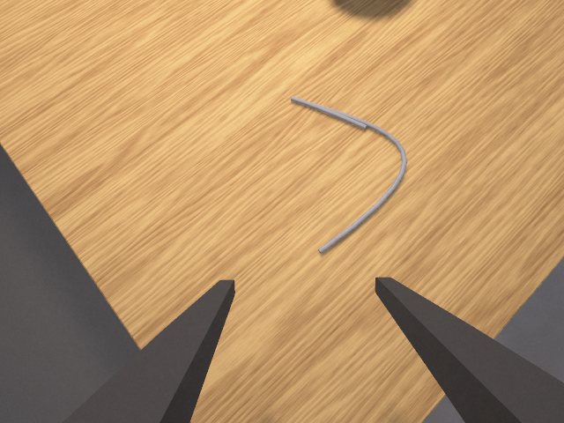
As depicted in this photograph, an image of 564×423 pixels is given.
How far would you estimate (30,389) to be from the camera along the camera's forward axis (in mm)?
879

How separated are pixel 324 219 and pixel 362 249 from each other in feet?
0.13

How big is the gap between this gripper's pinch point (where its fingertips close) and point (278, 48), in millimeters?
262

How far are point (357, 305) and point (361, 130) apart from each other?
0.523ft

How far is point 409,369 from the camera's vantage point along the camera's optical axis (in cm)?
21.1

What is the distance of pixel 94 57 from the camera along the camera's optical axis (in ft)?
0.99

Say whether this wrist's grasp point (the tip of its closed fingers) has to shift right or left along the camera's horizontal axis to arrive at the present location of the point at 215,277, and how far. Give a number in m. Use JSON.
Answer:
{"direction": "left", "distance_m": 0.068}

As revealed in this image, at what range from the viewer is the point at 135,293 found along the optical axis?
0.23m

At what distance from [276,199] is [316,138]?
0.236ft

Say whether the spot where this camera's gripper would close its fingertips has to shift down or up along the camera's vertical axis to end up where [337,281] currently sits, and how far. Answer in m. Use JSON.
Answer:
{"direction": "down", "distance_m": 0.020}

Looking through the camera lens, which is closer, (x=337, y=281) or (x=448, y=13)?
(x=337, y=281)

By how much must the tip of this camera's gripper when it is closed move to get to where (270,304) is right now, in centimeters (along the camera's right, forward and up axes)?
(-2.1, 8.3, -3.7)

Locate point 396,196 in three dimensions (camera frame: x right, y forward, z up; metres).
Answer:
(0.102, 0.248, 0.014)

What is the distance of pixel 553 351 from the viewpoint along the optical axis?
59.5cm

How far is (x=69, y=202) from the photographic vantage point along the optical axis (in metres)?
0.26

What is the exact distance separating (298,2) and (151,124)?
0.21 meters

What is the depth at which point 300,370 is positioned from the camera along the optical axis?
0.21 metres

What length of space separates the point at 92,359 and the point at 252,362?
96.9 centimetres

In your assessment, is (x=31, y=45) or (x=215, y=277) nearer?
(x=215, y=277)

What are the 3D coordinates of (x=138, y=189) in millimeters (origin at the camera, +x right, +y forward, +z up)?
(-133, 258, 21)

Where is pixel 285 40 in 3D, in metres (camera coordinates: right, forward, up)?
(0.004, 0.300, 0.185)

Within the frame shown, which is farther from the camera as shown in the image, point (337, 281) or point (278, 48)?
point (278, 48)

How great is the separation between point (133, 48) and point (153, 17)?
1.86 inches

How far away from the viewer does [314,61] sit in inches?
11.48

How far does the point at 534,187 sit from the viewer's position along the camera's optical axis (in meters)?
0.25
